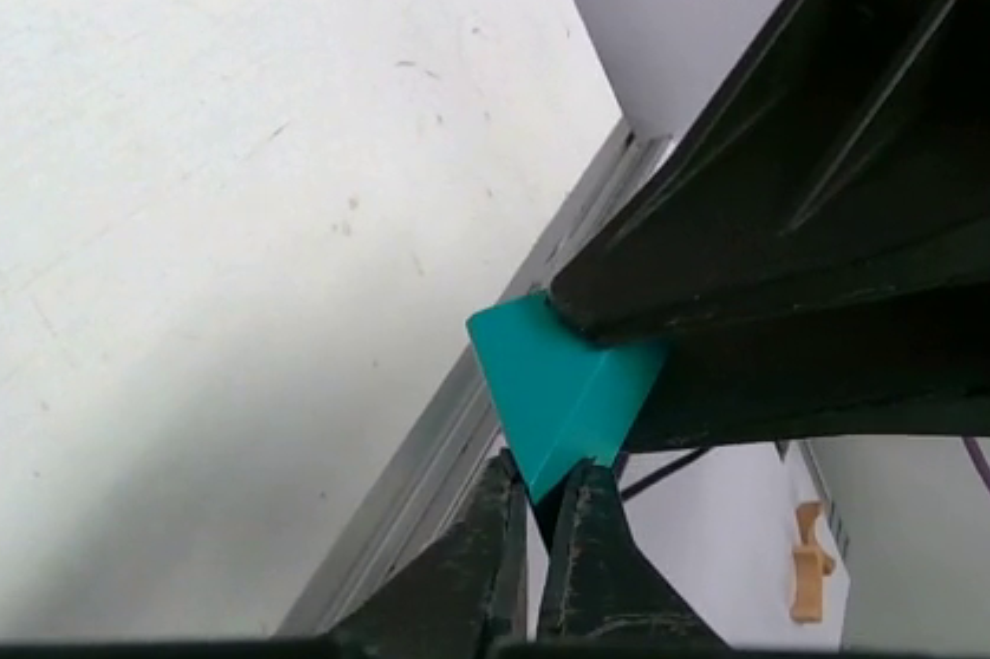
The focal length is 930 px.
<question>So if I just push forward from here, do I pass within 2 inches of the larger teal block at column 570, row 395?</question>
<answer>Yes</answer>
